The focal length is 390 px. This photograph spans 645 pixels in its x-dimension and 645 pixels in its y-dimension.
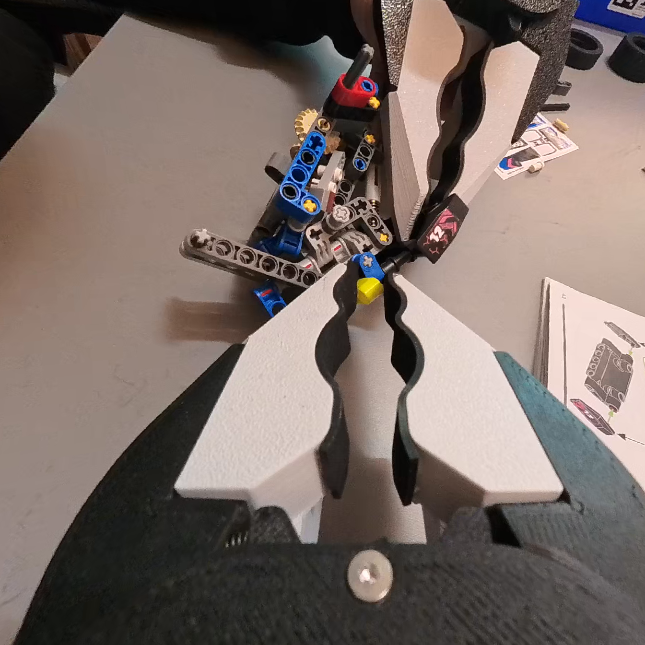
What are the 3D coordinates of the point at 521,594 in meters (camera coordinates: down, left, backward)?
(0.034, -0.025, -0.047)

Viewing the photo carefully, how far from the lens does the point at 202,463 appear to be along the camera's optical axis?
0.072 metres

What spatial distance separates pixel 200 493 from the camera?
68 mm

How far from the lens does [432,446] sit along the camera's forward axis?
0.227ft

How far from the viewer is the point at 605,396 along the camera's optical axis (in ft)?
0.535

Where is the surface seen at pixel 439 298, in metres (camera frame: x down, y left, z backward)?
(-0.013, -0.062, -0.195)

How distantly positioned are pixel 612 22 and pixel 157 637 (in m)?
0.563

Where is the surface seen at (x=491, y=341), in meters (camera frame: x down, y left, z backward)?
(0.009, -0.086, -0.185)

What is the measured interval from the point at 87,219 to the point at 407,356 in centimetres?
17.6

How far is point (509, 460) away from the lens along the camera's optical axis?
2.58 inches

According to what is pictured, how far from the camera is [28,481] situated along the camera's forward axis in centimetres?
14.9

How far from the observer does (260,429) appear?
0.076 m

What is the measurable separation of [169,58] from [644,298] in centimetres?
33.4

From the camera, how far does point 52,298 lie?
0.590ft

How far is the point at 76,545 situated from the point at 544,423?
80mm

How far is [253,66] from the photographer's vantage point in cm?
26.7
